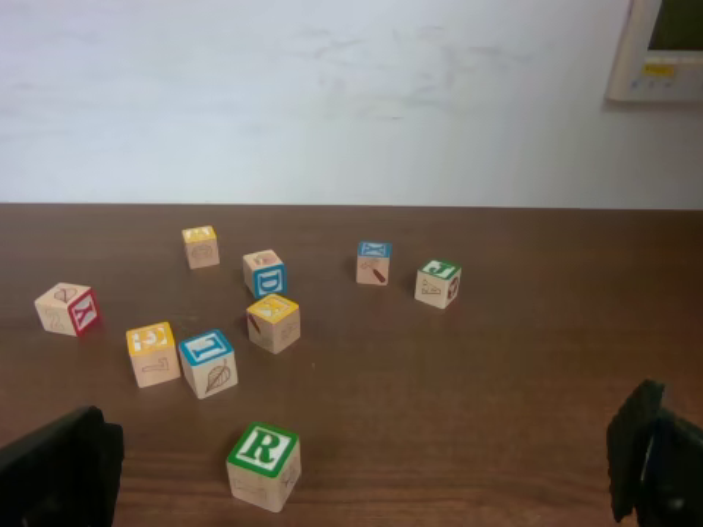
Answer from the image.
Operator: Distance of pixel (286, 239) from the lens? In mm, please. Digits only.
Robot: 541
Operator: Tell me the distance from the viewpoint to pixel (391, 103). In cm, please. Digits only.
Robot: 56.5
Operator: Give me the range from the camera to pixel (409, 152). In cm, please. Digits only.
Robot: 59.7
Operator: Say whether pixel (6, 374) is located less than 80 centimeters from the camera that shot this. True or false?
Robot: True
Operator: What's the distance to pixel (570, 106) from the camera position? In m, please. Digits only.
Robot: 0.574
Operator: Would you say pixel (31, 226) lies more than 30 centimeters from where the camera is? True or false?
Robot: True
